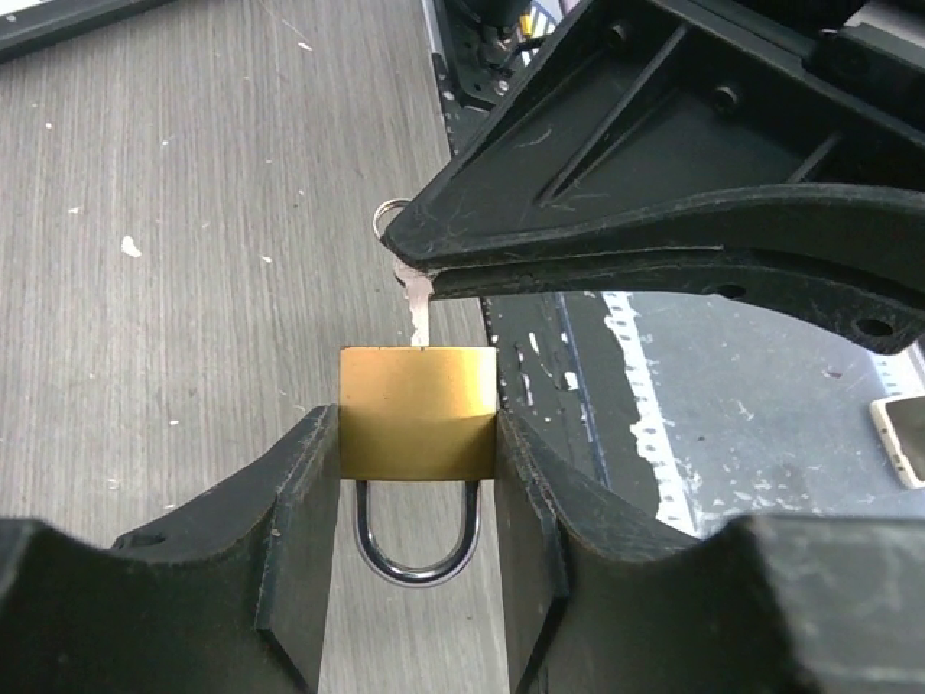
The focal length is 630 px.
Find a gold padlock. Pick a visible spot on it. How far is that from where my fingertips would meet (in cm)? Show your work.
Where the fingertips would meet: at (411, 425), depth ≈ 14.9 cm
Gold padlock: at (418, 391), depth ≈ 14.2 cm
Ahead = object depth − fingertip depth = 14.2 − 14.9 = -0.7 cm
Right of the fingertips ≈ 0.2 cm
Down from the fingertips ≈ -0.9 cm
Total distance = √(ahead² + right² + down²) = √((-0.7)² + 0.2² + (-0.9)²) = 1.2 cm
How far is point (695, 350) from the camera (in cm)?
46.1
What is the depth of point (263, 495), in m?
0.09
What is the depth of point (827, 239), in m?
0.12
